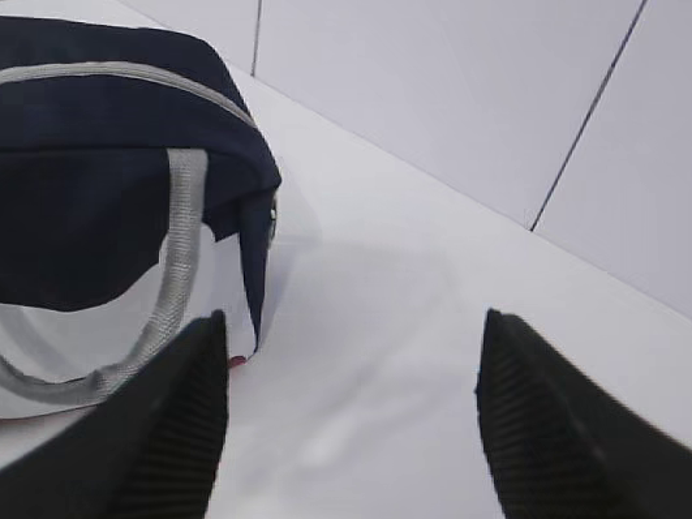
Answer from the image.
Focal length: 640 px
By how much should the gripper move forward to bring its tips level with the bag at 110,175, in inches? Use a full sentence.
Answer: The approach-axis offset between the TCP and the bag at 110,175 is 7.9 inches.
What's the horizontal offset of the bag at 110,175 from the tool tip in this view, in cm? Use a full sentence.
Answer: To line the gripper up with the bag at 110,175, it needs to move 11.6 centimeters to the left.
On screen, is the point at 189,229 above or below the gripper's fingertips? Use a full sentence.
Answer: The point at 189,229 appears above the gripper's fingertips in the photo.
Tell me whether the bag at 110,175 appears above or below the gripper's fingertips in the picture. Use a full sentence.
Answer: The bag at 110,175 appears above the gripper's fingertips in the picture.
